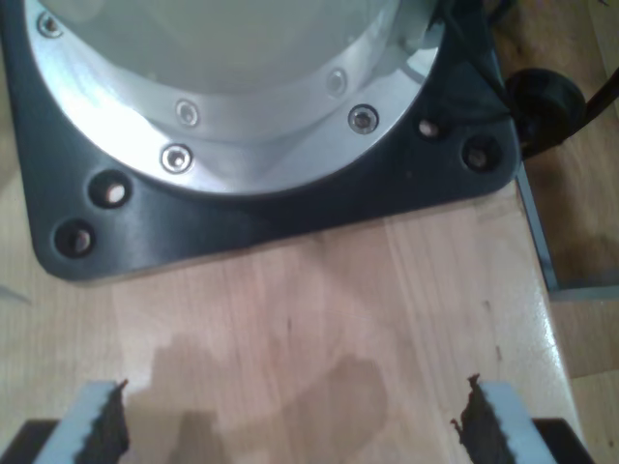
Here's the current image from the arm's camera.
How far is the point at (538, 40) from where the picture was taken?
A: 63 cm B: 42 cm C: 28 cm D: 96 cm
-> D
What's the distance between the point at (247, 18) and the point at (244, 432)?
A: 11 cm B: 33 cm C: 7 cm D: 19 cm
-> A
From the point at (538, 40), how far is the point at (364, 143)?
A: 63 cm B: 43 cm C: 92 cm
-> C
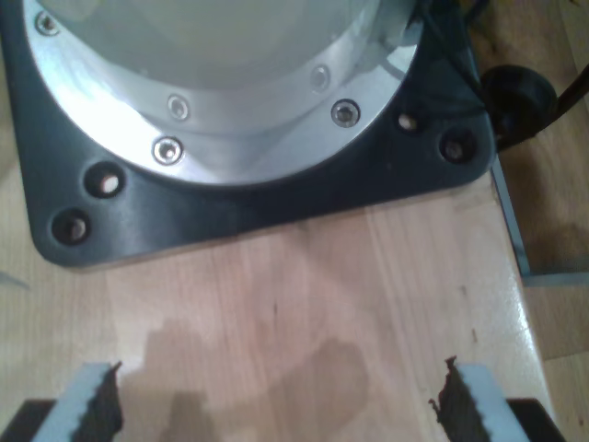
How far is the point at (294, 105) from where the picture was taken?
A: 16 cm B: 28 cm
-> A
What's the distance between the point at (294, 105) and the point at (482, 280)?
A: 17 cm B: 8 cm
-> B
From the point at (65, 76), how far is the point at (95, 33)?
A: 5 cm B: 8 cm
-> A
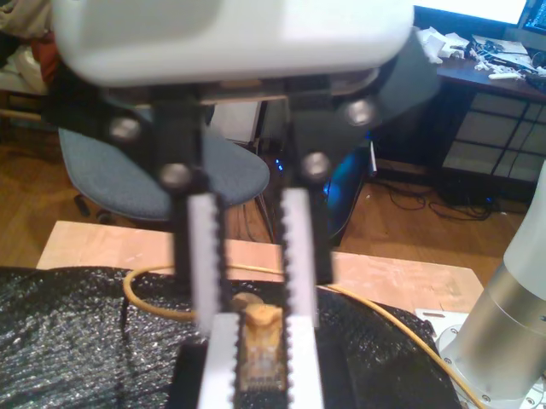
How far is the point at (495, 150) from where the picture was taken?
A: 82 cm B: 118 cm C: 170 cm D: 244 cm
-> D
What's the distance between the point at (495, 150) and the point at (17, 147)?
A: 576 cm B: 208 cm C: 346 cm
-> B
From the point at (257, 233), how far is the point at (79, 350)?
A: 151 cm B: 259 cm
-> A
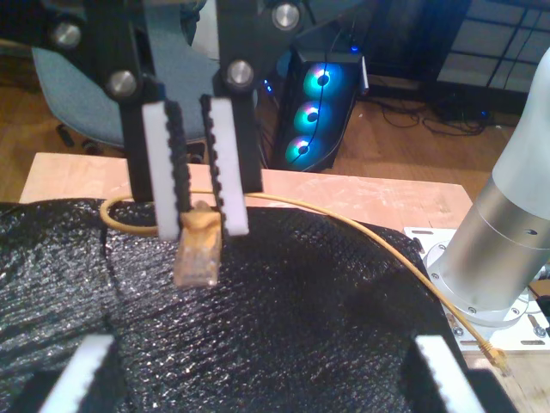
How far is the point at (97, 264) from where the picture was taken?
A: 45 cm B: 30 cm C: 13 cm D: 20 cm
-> A
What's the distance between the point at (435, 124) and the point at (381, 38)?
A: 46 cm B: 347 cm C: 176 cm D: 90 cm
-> A
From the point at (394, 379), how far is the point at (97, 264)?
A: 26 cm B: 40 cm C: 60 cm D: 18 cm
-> A
